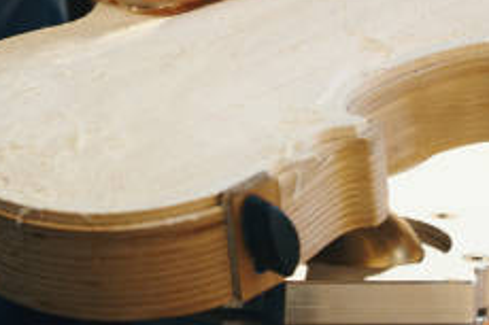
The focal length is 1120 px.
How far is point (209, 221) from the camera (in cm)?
35.5
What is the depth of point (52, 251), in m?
0.355
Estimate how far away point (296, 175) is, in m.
0.373
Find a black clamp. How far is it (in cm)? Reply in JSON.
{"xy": [268, 236], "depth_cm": 35.0}
